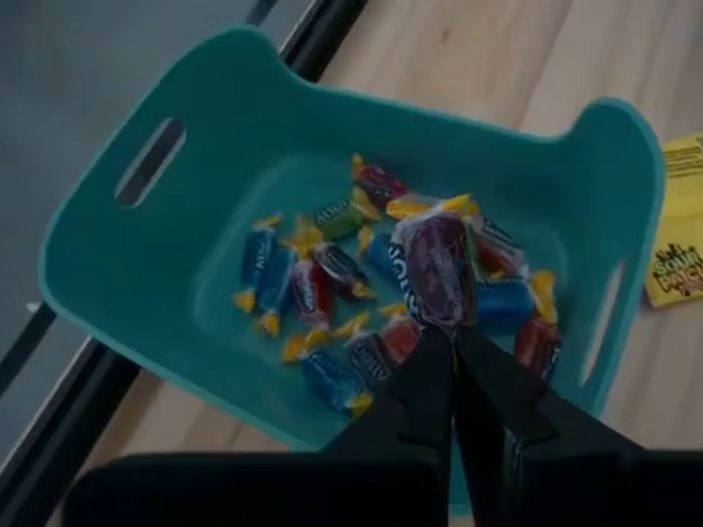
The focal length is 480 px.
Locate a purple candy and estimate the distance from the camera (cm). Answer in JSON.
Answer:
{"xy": [440, 274], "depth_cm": 10.3}

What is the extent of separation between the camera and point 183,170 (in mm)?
233

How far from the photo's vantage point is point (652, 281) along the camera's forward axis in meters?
0.19

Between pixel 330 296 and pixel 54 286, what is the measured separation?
105 millimetres

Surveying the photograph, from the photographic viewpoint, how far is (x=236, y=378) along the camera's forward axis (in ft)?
0.62

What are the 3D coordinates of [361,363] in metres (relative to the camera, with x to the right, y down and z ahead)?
(0.005, 0.043, 0.204)

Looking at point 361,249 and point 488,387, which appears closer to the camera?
point 488,387

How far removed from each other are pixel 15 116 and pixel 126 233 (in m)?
1.94

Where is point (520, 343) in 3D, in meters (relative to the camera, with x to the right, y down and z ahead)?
(0.070, 0.033, 0.189)

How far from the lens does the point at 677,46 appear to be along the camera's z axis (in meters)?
0.24

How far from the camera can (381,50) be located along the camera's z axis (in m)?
0.30

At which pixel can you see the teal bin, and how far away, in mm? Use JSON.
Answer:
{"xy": [120, 256], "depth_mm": 212}

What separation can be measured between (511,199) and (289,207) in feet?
0.38

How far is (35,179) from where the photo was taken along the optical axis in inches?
63.40

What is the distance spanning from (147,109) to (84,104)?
1.76 meters

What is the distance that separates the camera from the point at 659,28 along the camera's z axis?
253 millimetres

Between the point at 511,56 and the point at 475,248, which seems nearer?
the point at 475,248

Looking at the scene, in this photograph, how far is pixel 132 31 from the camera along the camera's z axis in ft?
5.91

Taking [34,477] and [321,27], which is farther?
[321,27]
